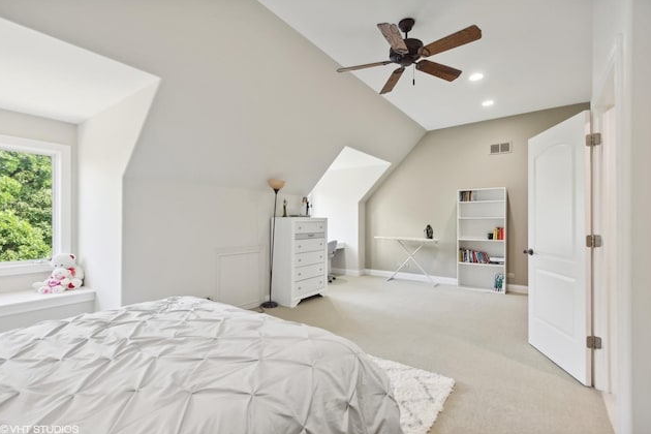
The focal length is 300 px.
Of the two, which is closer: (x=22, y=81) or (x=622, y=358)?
(x=622, y=358)

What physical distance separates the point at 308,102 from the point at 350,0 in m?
1.27

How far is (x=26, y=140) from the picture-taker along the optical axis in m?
2.90

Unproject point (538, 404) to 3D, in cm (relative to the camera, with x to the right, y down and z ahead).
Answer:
(133, 117, 189)

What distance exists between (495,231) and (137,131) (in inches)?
193

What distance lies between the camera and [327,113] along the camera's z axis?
12.2 ft

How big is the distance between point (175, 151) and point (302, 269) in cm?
212

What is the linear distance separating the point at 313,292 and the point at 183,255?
184 cm

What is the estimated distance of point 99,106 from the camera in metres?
2.84

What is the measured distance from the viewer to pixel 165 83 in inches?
94.2

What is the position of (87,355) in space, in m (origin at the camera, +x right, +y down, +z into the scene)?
(-0.90, 0.53, 1.14)

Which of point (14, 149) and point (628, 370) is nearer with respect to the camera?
point (628, 370)

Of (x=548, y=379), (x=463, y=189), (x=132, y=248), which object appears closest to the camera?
(x=548, y=379)

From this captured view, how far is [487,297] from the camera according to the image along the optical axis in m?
4.44

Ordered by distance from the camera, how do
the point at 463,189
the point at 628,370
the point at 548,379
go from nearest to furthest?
1. the point at 628,370
2. the point at 548,379
3. the point at 463,189

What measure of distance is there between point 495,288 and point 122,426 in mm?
5100

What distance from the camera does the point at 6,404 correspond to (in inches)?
33.8

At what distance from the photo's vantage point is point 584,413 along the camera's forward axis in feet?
5.92

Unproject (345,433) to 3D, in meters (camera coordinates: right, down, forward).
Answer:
(0.07, 0.72, 1.00)

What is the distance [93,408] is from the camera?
83cm

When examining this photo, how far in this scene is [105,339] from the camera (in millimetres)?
1289

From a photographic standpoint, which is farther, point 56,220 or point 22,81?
point 56,220

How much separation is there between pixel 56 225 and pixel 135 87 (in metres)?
1.87
